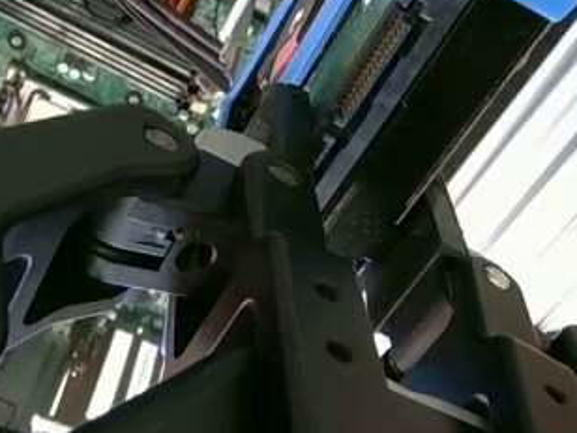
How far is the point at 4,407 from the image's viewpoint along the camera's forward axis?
1.397 feet

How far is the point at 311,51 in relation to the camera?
0.493 ft

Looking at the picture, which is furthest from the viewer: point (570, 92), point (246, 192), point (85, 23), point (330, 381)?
point (570, 92)

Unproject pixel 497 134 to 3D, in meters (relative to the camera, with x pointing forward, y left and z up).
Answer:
(0.468, -0.132, 0.052)

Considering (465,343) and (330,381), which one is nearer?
(330,381)

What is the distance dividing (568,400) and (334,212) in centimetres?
5.6

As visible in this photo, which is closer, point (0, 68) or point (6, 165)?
point (6, 165)

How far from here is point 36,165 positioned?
3.59 inches

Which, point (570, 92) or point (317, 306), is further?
point (570, 92)

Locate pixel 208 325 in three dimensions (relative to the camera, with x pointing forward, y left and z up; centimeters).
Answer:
(10.5, 1.1, -1.5)

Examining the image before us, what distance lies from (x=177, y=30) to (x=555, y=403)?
0.30m

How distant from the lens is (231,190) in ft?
0.38

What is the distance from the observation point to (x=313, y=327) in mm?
84

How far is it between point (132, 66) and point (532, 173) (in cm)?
26.3

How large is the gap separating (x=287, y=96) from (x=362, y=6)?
0.072 feet

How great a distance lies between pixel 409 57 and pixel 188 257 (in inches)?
1.98

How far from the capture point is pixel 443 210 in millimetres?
137

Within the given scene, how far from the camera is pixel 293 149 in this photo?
4.93 inches

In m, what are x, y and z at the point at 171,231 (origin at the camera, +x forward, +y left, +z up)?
(0.107, 0.017, -0.002)

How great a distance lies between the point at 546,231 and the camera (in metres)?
0.51

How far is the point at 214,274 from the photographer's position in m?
0.11

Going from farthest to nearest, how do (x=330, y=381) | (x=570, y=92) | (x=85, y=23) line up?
1. (x=570, y=92)
2. (x=85, y=23)
3. (x=330, y=381)
